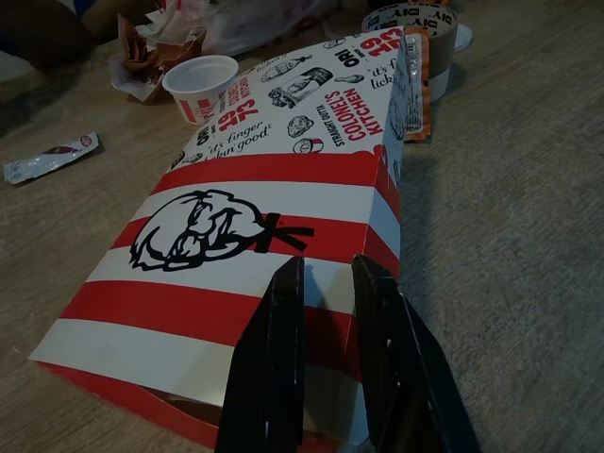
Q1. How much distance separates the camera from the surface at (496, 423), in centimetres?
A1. Looks like 16.4 centimetres.

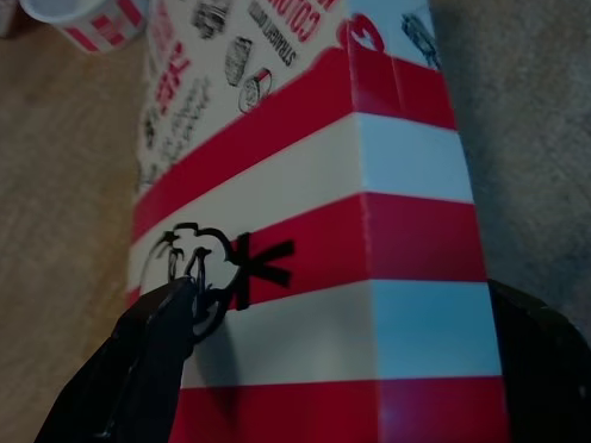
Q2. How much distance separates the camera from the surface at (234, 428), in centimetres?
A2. Looks like 10.1 centimetres.

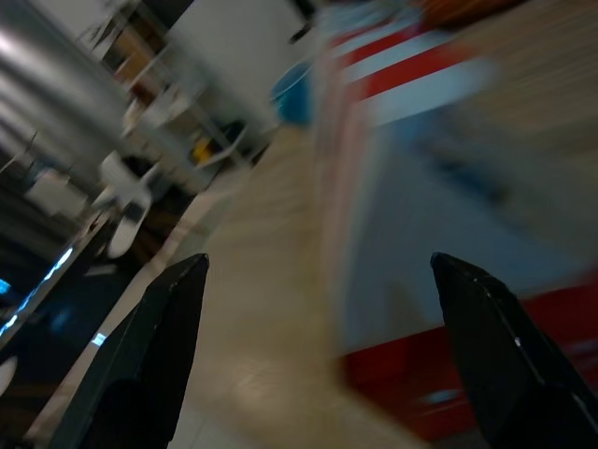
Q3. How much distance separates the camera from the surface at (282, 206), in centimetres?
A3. Looks like 43.7 centimetres.

